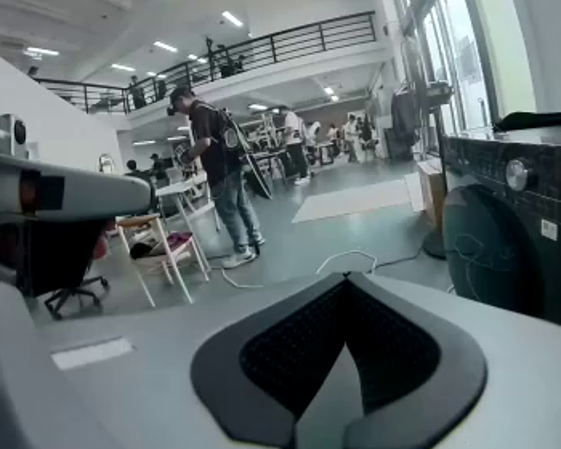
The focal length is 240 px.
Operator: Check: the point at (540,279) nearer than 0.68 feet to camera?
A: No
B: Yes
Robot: A
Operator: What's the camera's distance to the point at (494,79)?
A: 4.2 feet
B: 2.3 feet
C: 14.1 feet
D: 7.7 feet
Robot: A
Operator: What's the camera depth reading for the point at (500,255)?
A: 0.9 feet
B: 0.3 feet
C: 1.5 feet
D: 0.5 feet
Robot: C
